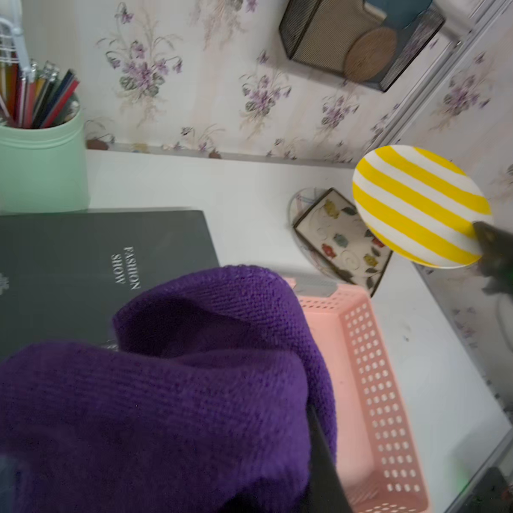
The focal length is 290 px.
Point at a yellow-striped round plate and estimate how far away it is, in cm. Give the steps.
Position in the image: (419, 201)
Edges: (354, 174), (473, 231)
Apparent size = √((473 − 354)² + (231 − 174)²) = 132 px
Actual size ≈ 22.7 cm
Depth = focal length × actual size / apparent size = 290 × 22.7 / 132 = 49.9 cm
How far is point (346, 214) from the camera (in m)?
0.717
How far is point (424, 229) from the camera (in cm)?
49.3
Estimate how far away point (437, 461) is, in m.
0.496
